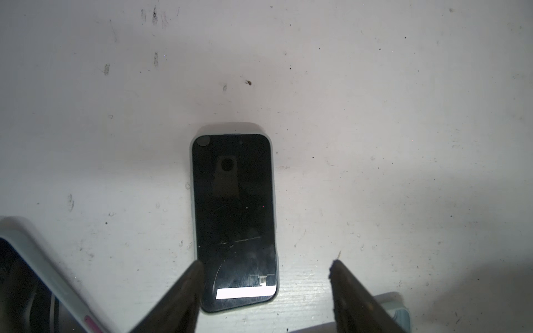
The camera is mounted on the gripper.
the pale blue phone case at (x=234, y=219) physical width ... 7 centimetres
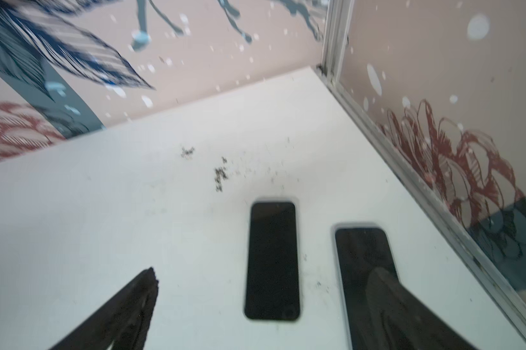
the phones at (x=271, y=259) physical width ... 7 centimetres
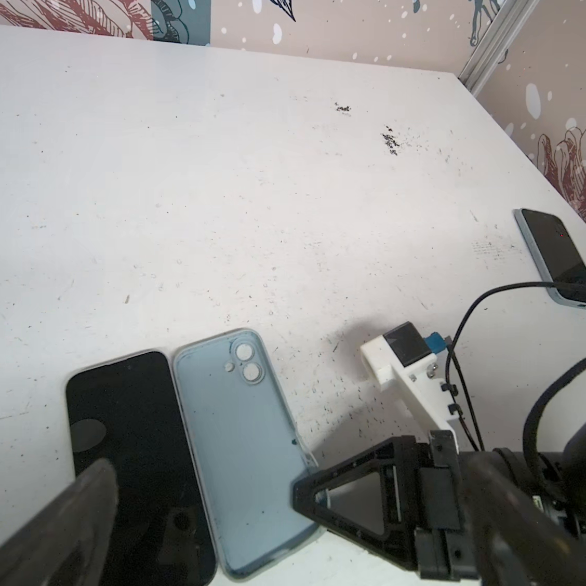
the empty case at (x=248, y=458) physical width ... 8 centimetres
